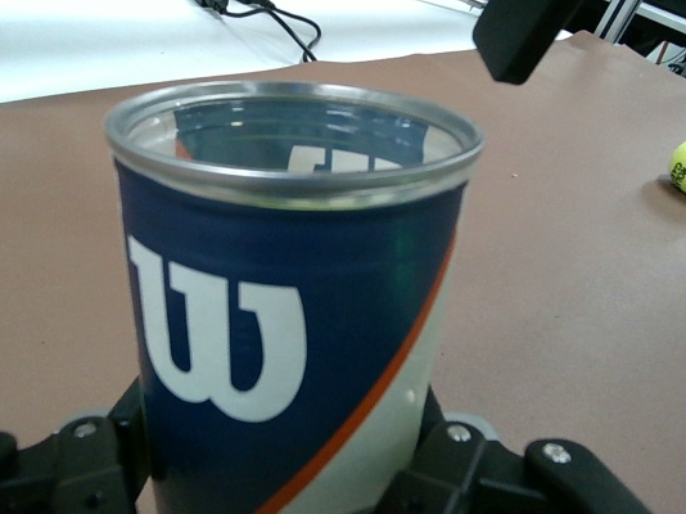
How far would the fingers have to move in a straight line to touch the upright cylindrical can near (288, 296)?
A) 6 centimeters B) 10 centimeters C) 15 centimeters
B)
